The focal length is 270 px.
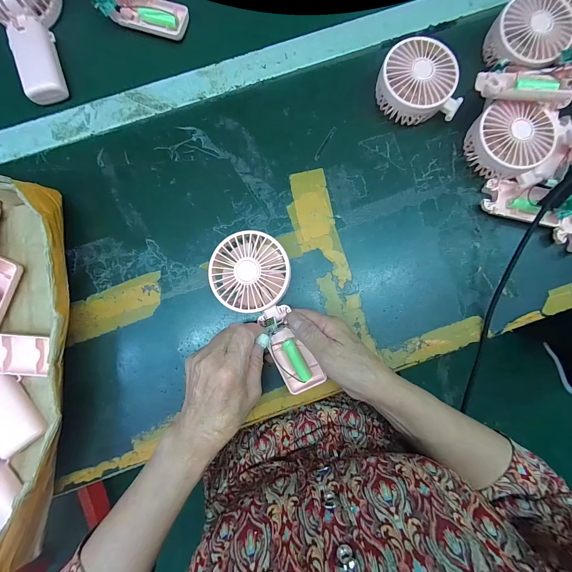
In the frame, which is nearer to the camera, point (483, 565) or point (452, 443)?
point (483, 565)

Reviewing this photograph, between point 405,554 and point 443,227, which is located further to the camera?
point 443,227

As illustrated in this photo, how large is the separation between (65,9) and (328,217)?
0.441 meters

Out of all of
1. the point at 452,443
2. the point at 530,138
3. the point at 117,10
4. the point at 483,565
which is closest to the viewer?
the point at 483,565

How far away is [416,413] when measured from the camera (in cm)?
24.8

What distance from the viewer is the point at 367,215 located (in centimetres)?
34.0

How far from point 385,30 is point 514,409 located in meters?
1.531

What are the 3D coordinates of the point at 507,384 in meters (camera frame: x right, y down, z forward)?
(1.007, 0.446, 1.227)

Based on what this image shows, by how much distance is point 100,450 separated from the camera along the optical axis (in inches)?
12.37

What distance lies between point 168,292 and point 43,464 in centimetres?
19.9

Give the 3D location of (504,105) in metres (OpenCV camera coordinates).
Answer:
(0.249, -0.206, 0.309)

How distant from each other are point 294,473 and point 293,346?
0.388 ft

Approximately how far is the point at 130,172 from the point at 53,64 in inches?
6.37

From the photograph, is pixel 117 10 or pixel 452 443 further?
pixel 117 10

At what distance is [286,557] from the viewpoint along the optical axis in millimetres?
187

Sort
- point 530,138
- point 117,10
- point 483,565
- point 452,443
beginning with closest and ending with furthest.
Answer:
1. point 483,565
2. point 452,443
3. point 530,138
4. point 117,10

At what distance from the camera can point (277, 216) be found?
33.8 cm

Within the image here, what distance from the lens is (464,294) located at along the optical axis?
334mm

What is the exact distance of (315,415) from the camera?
0.330 m

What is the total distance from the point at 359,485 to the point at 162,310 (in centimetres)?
26.9

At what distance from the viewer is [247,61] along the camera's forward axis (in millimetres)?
345

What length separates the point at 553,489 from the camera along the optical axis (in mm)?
249

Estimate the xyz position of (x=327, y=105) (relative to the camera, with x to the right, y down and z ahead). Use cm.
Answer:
(5.3, -23.3, 35.0)
